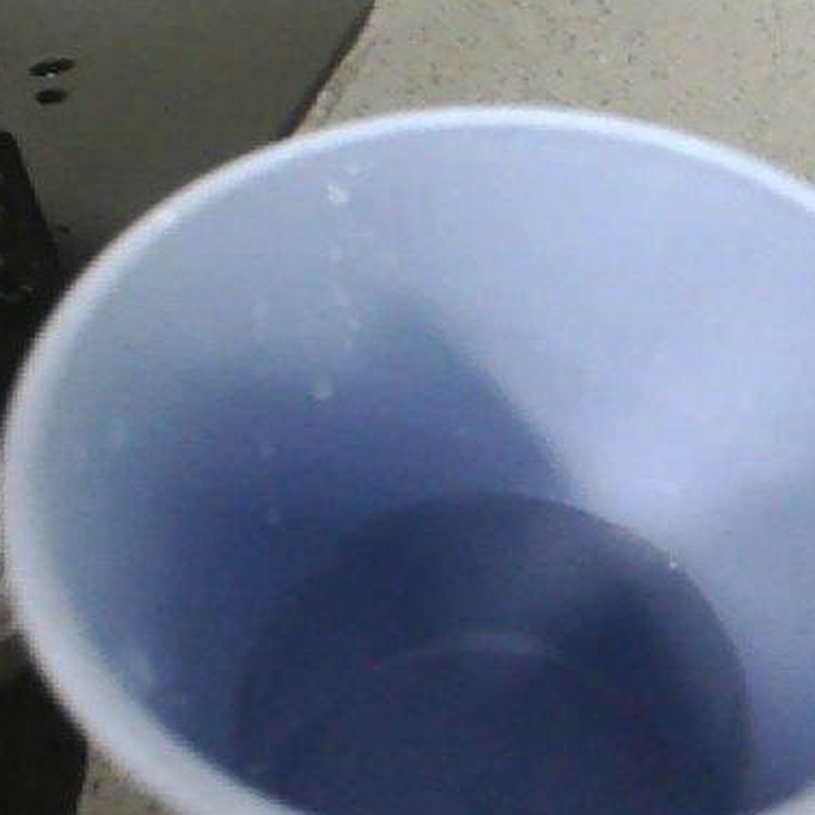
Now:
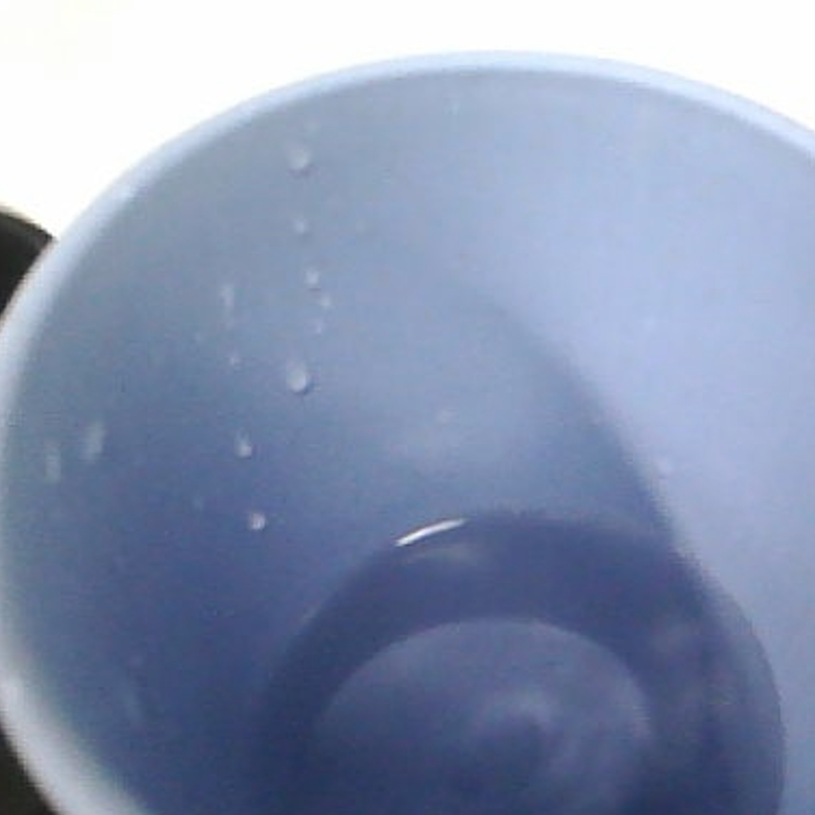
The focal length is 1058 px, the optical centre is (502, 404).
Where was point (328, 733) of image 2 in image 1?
on the gripper
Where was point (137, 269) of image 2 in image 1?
moved
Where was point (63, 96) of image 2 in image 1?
out of view
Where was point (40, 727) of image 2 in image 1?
moved
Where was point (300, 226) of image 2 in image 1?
moved
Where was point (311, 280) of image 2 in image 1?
moved
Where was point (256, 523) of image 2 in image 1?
moved
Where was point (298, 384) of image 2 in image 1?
moved
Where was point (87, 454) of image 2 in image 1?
moved
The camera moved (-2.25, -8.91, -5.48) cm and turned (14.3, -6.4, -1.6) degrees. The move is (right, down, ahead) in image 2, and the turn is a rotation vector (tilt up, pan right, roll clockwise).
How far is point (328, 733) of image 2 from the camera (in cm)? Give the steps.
Same point in image 1: it moves with the camera, so can't triangulate
Depth by eye ≈ 9.1 cm
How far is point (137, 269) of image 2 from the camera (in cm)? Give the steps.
Same point in image 1: it moved, so can't triangulate
Depth by eye ≈ 10.4 cm
